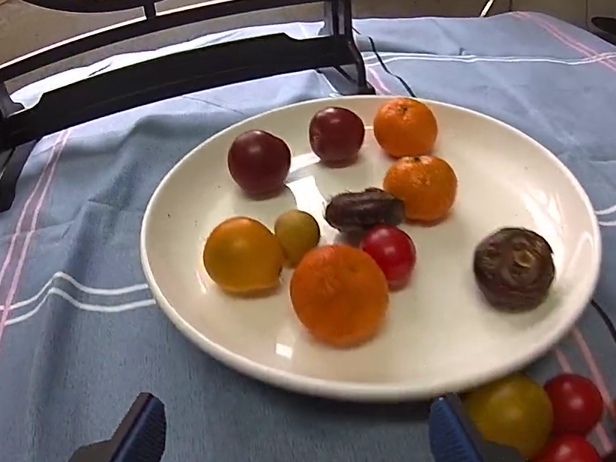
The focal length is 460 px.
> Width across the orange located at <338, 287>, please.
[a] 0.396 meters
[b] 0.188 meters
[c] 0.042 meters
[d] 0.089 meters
[c] 0.042 meters
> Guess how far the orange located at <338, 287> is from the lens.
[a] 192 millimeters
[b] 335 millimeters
[a] 192 millimeters
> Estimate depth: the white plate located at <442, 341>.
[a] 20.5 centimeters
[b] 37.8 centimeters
[a] 20.5 centimeters
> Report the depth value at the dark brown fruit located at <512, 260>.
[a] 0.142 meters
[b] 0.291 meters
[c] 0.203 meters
[c] 0.203 meters
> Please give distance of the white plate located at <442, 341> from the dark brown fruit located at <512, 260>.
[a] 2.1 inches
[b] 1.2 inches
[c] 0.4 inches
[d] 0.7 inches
[a] 2.1 inches
